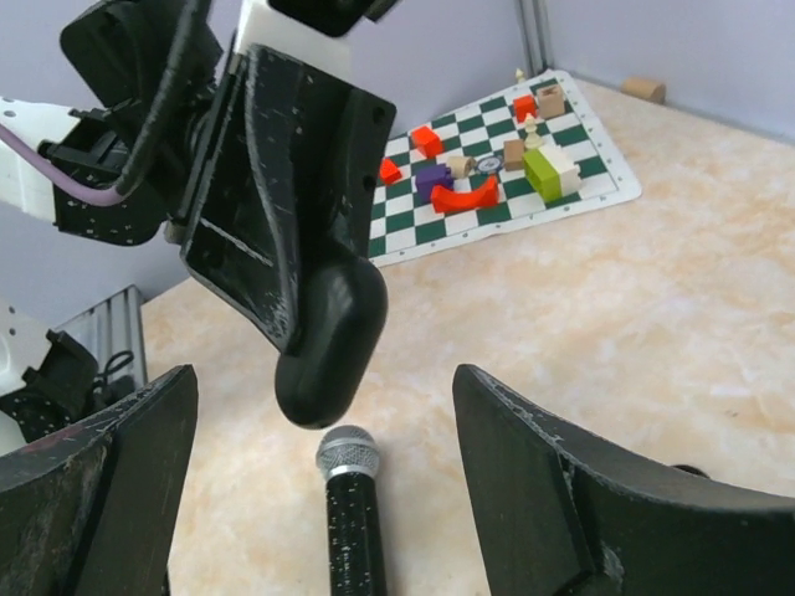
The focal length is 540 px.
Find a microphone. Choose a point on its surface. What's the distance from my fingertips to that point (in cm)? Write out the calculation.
Where the fingertips would meet: at (326, 376), depth ≈ 14.9 cm
Microphone: at (345, 458), depth ≈ 41.3 cm
Forward = object depth - fingertip depth = 41.3 - 14.9 = 26.4 cm
Right of the fingertips ≈ 0.8 cm
Down from the fingertips ≈ 10.0 cm
Distance = √(forward² + right² + down²) = √(26.4² + 0.8² + 10.0²) = 28.2 cm
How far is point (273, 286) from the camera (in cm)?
20.4
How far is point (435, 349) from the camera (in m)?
0.514
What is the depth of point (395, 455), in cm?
45.3
